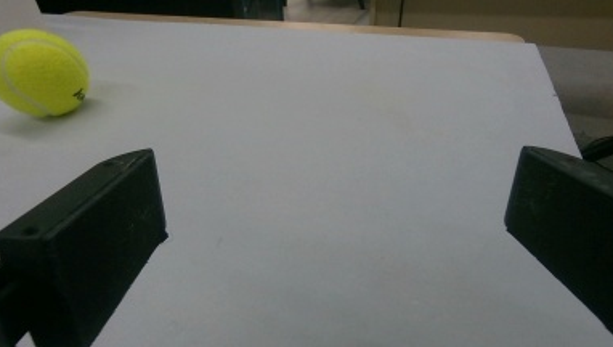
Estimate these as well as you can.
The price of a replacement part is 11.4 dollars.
How far does the ball near column 36, row 73 sit from pixel column 103, row 204? Roughly is fine. 10 inches
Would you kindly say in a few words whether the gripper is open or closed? It is open
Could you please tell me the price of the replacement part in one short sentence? The replacement part costs 11.4 dollars.
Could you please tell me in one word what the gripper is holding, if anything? Nothing
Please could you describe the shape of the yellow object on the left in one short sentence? The yellow object is round.
